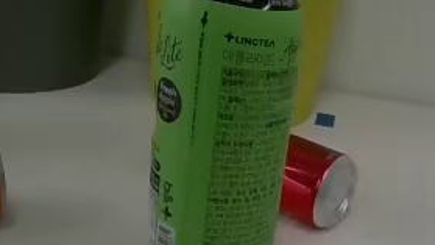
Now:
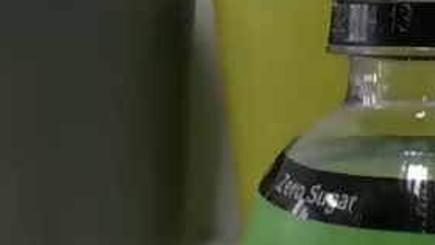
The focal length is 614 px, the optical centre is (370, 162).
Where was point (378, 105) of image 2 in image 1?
out of view
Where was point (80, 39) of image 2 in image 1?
out of view
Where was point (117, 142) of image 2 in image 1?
out of view
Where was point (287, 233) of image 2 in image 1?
out of view
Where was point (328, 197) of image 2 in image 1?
out of view
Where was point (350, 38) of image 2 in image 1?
out of view
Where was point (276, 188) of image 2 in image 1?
out of view
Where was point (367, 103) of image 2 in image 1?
out of view
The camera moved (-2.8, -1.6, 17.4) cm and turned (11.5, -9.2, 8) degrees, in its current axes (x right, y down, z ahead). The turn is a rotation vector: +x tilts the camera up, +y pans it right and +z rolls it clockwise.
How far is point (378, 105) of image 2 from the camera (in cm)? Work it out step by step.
In image 1: out of view, so can't triangulate
Estimated depth ≈ 9.7 cm
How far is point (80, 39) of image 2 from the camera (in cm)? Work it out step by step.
In image 1: out of view, so can't triangulate
Estimated depth ≈ 35.3 cm
